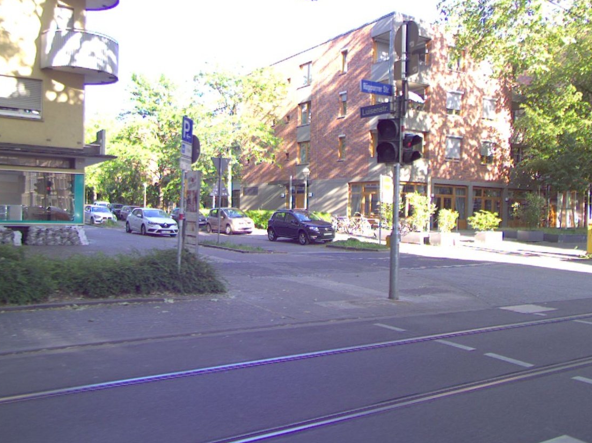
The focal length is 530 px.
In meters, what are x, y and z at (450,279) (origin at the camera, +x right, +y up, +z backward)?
(3.33, -1.22, -12.16)

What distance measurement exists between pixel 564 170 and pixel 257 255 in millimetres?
24442

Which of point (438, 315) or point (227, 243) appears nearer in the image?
point (438, 315)

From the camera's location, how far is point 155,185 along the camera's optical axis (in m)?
58.1

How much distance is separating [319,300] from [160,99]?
46.3m

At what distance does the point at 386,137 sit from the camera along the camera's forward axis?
9298 millimetres

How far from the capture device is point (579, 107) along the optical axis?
1563 inches

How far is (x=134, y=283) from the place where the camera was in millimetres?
8465

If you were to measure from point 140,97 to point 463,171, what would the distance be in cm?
3183

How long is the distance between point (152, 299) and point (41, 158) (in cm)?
1514

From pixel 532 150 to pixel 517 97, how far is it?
16.6 ft

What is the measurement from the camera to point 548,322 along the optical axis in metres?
7.79

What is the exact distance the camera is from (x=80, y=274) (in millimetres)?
8144

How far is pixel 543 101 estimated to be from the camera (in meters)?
39.9

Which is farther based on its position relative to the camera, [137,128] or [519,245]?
[137,128]

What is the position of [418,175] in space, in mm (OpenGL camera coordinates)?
(8009, 2940, -36539)

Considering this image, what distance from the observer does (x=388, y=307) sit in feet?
27.7

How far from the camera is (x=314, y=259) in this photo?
50.9 feet

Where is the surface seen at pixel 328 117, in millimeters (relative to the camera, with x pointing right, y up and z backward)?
(2288, 7453, -39563)

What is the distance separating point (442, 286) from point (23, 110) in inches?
568

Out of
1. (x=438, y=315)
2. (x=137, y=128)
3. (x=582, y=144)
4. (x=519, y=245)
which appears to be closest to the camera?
(x=438, y=315)

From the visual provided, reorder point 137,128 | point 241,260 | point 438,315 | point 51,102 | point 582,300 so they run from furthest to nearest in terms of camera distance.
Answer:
1. point 137,128
2. point 51,102
3. point 241,260
4. point 582,300
5. point 438,315

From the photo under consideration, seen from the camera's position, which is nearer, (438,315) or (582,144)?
(438,315)
